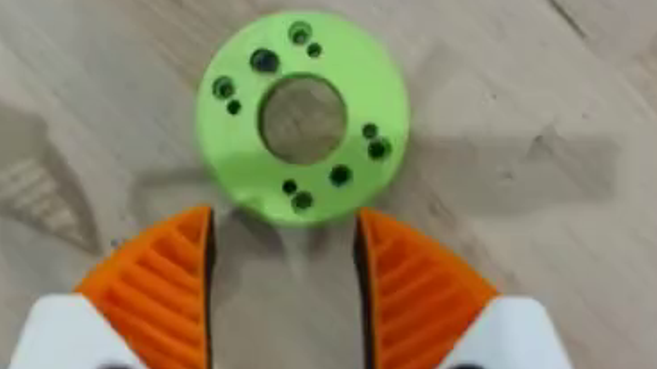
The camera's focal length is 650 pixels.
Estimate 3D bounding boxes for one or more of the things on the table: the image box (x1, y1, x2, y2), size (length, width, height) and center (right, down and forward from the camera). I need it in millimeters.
- green ring: [196, 11, 409, 225], [85, 85, 20], [-11, -28, 279] mm

